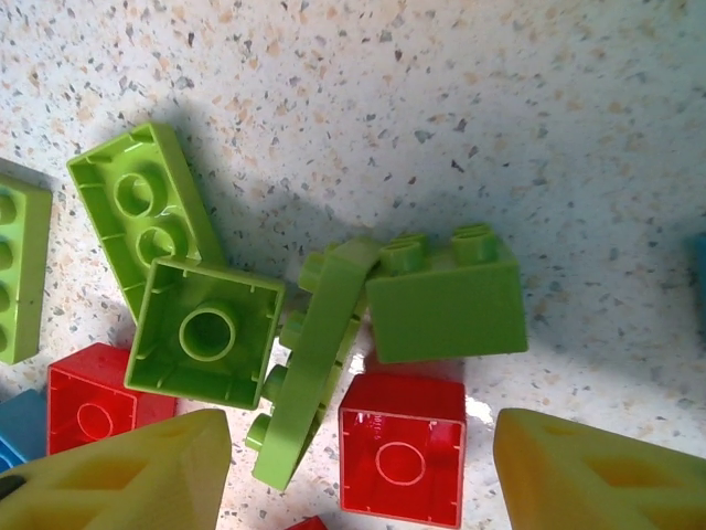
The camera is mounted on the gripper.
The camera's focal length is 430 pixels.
Question: Say right or left: where is the light green lego located at (25,203) relative to the gripper jaws in the photo?
Answer: Left.

Question: gripper needs to back off from the light green lego located at (25,203) — up or down in the frame?
Answer: Down.

Question: gripper right or left of the blue brick located at (23,414)?
Answer: Right.

Question: In this photo, which way must the blue brick located at (23,414) travel vertically to reach the light green lego located at (25,203): up or down?
Answer: Up.

Question: If the gripper travels 10 cm the way it's pointing, do its fingertips pass the point level with the blue brick located at (23,414)?
Answer: Yes.

